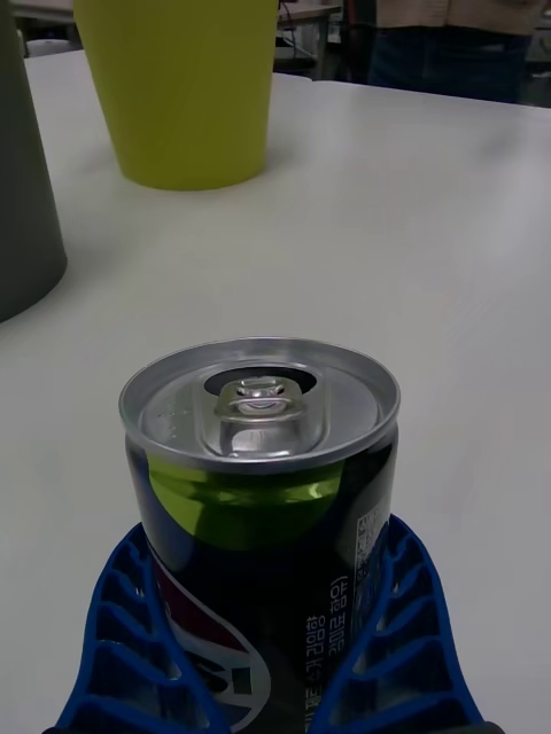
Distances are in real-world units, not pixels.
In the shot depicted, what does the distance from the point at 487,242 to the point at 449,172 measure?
16.4cm

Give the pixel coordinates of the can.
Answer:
(261, 482)

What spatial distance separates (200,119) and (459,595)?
1.336 feet

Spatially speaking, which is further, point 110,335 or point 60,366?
point 110,335

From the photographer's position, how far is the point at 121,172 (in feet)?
1.559

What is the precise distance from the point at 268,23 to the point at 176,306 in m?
0.274

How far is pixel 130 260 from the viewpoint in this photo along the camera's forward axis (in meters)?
0.342

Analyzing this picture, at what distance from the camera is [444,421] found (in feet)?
0.756

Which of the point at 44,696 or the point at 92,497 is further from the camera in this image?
the point at 92,497

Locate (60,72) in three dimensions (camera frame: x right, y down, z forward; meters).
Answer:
(-0.410, -0.570, 0.856)

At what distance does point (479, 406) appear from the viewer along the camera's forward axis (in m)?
0.239

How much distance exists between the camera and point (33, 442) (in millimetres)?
217

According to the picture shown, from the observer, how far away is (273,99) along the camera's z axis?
72.6 cm

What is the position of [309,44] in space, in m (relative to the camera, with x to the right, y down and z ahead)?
(0.214, -1.981, 2.717)

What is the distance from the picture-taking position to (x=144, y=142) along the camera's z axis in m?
0.415

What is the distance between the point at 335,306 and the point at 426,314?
0.197 feet

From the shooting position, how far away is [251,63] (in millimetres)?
389

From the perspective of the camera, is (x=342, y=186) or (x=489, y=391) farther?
(x=342, y=186)
